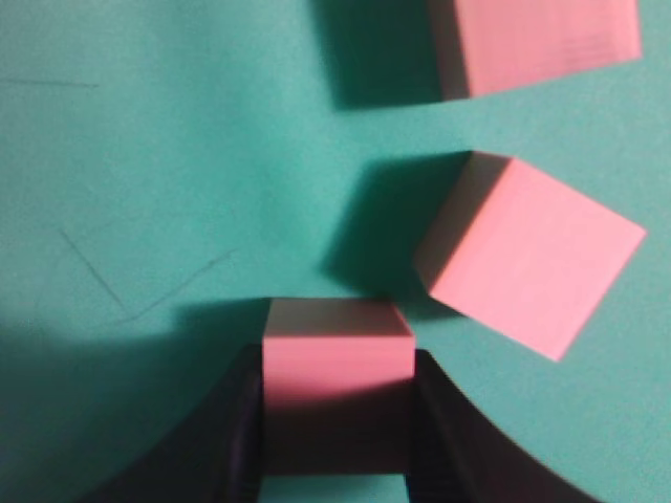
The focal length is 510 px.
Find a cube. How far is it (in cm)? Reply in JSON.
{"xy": [520, 252], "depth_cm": 9.7}
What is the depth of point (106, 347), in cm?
13.5
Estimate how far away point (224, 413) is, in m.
0.09
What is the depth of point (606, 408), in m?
0.14
